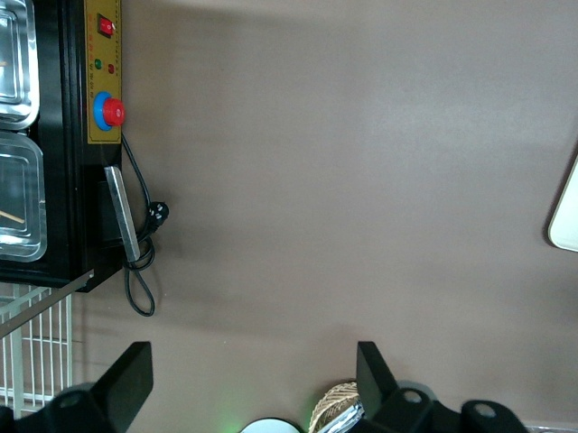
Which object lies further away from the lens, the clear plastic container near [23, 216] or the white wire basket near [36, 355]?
the white wire basket
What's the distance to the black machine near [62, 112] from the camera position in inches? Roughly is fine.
18 inches
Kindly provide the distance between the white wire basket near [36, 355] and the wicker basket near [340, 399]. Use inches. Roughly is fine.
24 inches
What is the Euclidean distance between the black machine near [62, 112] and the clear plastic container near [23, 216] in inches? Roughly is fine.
6 inches
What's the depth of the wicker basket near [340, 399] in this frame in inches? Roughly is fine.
25 inches
